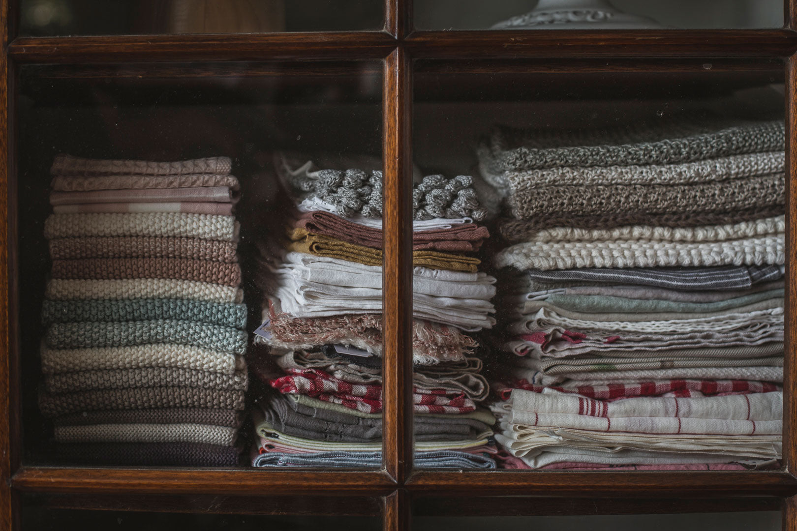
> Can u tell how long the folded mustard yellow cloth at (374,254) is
Approximately 6.8 inches
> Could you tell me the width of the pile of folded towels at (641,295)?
Approximately 10.4 inches
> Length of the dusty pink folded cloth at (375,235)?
Approximately 7.1 inches
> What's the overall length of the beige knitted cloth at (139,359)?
Approximately 7.4 inches
